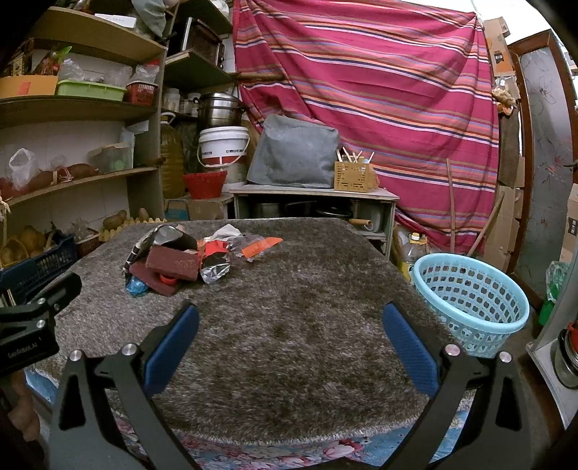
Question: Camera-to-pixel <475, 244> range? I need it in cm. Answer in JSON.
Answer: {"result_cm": 120.9}

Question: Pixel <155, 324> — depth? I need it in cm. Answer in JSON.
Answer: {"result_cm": 23.3}

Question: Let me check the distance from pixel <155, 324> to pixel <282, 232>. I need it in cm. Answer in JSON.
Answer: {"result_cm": 39.6}

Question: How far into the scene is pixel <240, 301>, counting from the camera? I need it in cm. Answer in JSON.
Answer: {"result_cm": 29.3}

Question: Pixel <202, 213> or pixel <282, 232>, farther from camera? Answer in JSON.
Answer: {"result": "pixel <202, 213>"}

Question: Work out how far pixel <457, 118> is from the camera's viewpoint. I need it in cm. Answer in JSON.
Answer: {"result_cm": 101.1}

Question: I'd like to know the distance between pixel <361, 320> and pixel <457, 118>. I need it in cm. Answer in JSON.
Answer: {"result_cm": 156.4}

